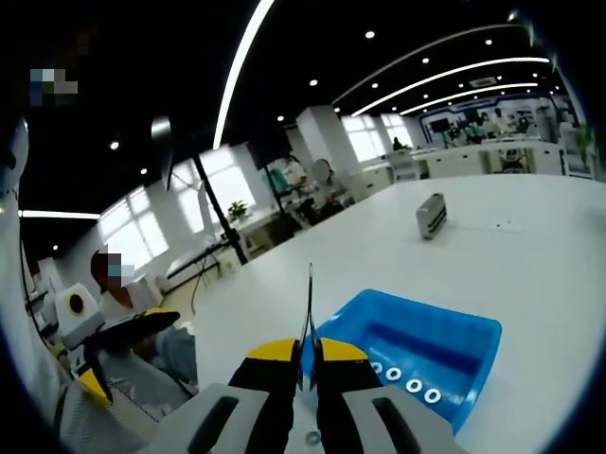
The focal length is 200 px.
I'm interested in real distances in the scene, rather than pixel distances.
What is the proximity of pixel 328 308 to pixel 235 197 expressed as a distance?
4.32 m

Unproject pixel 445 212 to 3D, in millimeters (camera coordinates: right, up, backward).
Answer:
(330, 72, -386)

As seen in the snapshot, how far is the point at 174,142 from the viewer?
0.48 metres

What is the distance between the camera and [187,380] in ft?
1.84

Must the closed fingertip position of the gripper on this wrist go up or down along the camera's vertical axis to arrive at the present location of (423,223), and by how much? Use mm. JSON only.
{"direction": "up", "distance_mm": 101}

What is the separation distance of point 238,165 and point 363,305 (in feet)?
15.10

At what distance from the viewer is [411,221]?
487mm

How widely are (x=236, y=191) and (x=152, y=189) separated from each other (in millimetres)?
1971

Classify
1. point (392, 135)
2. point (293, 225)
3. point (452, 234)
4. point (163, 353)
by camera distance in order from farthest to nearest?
point (392, 135), point (293, 225), point (163, 353), point (452, 234)

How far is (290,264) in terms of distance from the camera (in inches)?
21.51

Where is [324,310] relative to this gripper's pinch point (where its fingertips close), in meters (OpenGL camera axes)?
(0.025, -0.047, -0.180)

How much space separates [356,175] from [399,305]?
3987 mm

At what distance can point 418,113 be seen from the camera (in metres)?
5.00

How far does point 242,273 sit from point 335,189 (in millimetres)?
2048

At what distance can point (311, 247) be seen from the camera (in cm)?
60.8

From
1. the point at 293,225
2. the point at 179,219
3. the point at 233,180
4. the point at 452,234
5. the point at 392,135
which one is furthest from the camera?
the point at 392,135

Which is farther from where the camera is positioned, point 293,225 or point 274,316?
point 293,225

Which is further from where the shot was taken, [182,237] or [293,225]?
[182,237]

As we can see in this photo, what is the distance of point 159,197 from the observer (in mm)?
3392

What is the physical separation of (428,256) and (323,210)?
2.14m

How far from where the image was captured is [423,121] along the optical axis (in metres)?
4.89

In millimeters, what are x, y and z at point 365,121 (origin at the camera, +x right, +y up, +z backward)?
(1864, 3765, -5182)

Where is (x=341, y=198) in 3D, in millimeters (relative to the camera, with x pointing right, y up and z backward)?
(439, 552, -2410)

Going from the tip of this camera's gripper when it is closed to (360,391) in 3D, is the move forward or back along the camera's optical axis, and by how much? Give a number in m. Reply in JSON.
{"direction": "back", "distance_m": 0.072}

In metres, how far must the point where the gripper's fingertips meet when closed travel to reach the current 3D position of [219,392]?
0.09

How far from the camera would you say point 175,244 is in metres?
3.65
